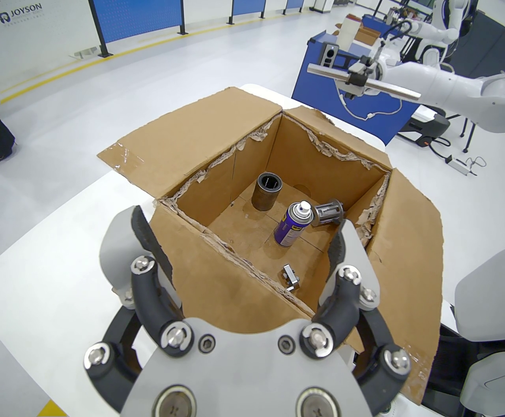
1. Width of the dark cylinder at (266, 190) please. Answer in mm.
Roughly 48mm.
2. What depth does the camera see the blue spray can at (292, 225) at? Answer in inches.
Roughly 12.4in.
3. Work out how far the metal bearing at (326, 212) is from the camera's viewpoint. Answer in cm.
Roughly 38.8cm.
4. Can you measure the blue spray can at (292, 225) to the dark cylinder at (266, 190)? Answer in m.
Roughly 0.085m.
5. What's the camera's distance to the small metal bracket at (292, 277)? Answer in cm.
Roughly 32.4cm.
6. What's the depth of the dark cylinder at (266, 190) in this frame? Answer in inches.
Roughly 14.1in.
